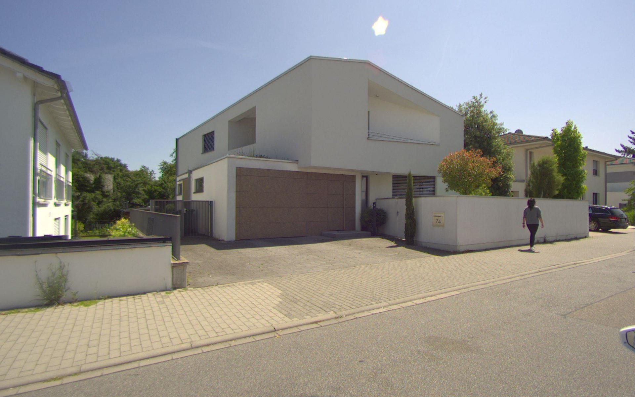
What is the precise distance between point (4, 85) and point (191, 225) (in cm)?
643

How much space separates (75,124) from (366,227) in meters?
11.9

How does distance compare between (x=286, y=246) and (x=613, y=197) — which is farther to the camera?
(x=613, y=197)

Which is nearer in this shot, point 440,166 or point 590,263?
point 590,263

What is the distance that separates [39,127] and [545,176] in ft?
61.7

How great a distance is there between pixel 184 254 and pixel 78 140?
11325mm

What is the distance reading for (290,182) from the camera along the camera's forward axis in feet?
41.7

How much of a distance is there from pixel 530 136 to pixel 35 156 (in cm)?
2742

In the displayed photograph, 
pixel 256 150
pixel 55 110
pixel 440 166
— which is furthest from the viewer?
pixel 256 150

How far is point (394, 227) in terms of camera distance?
13560 millimetres

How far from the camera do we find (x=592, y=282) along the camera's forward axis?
634cm

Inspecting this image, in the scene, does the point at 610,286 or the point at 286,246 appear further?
the point at 286,246

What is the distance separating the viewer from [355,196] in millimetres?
14563

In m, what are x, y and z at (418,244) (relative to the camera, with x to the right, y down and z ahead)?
(3.37, 1.44, 11.15)

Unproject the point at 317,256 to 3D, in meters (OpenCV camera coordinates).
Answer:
(-0.08, 1.44, 8.83)

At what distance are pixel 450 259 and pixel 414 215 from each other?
11.0ft

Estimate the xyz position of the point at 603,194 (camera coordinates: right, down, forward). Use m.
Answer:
(32.54, -0.68, 37.44)

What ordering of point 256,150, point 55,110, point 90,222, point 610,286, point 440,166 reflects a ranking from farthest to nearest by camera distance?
point 90,222 → point 256,150 → point 440,166 → point 55,110 → point 610,286

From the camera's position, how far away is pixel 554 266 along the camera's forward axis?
321 inches

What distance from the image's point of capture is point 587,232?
1701 cm

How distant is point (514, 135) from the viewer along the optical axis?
2597cm

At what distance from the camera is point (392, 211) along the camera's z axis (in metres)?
13.6

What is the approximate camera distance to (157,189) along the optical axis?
116ft
